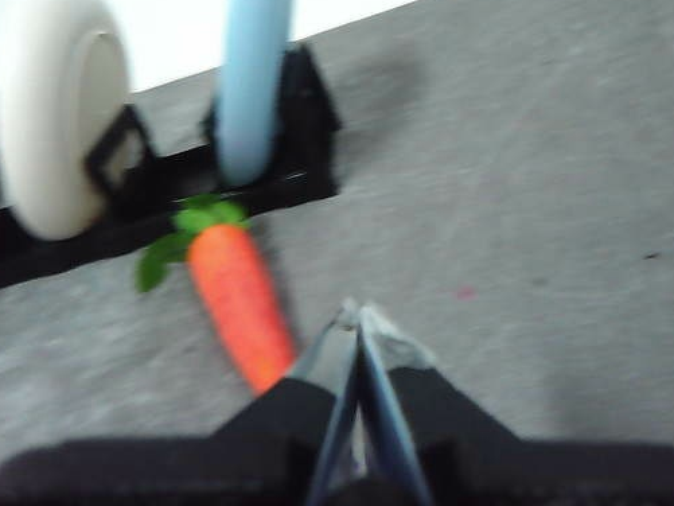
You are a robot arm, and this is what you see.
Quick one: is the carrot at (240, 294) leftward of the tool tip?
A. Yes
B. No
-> A
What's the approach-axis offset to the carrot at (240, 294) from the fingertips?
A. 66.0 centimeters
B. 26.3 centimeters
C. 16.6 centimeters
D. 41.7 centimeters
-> C
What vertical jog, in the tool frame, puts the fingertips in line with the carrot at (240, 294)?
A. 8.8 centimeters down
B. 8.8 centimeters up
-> A
